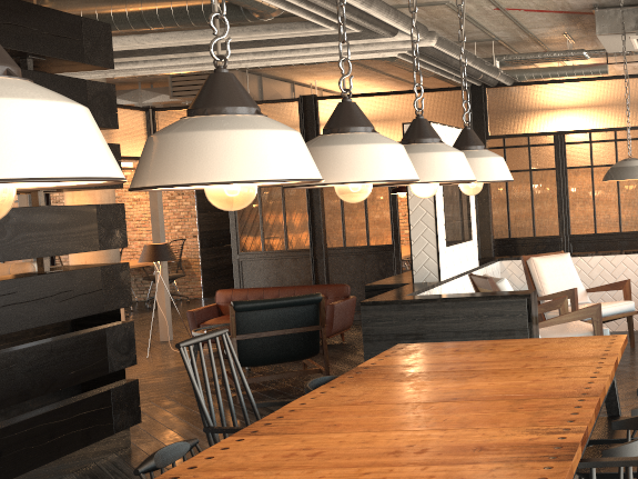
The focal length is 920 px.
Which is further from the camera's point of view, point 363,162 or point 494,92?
point 494,92

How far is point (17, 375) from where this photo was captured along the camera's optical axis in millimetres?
5735

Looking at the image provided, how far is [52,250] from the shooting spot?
6.04 metres

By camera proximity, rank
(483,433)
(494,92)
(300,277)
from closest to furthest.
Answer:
(483,433) → (494,92) → (300,277)

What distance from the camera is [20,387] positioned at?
5.75 meters

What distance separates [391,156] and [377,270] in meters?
9.59

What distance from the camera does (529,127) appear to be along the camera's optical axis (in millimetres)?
10123

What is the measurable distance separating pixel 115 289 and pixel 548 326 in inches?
113

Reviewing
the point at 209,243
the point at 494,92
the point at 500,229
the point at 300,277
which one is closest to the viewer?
the point at 494,92

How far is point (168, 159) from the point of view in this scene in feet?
6.05

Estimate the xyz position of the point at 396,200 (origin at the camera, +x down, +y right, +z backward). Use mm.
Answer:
(-486, 966, -11849)

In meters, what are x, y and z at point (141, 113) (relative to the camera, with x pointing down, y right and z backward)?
(-1.45, -1.93, -11.72)

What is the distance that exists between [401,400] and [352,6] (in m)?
3.44

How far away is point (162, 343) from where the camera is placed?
38.3ft

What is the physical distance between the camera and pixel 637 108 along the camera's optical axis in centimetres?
964

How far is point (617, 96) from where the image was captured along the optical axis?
9721mm

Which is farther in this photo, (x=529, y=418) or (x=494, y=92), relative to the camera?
(x=494, y=92)

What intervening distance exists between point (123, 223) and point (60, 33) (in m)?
1.25

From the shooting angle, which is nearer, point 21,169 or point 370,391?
point 21,169

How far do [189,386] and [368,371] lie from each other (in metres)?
4.89

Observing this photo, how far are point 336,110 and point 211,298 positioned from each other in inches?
577

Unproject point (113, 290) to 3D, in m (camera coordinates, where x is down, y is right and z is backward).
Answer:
(0.32, -1.23, -6.54)

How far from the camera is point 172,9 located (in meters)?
6.67
